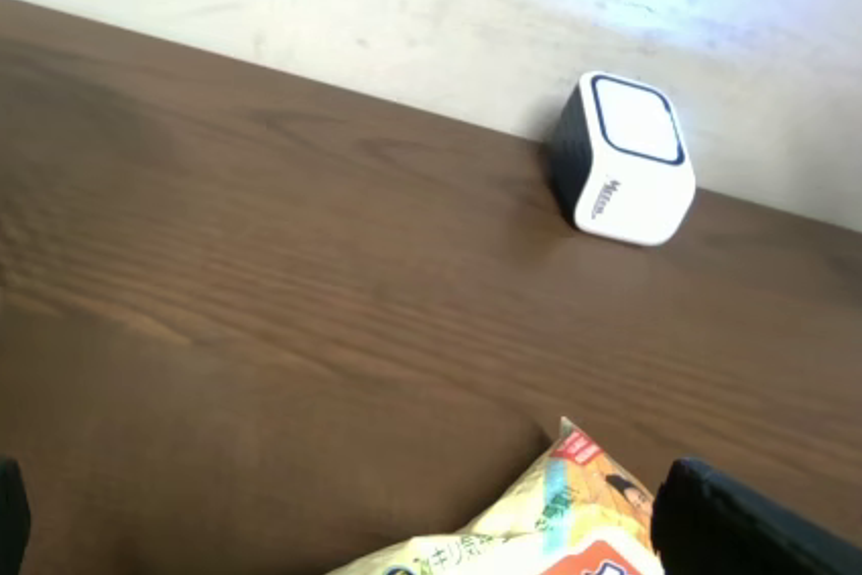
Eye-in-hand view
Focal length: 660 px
> Determine the lateral and vertical displacement of the end effector required to align it with the yellow snack bag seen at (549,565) in the end effector's frame. Use a full sentence.
Relative to where the gripper currently aims, the yellow snack bag lies 7.3cm to the right and 11.8cm down.
> In the direction the gripper is pointing, how far off is the yellow snack bag? Use a full sentence.
For the fingertips to be even with the yellow snack bag, the arm must advance 8.4cm.
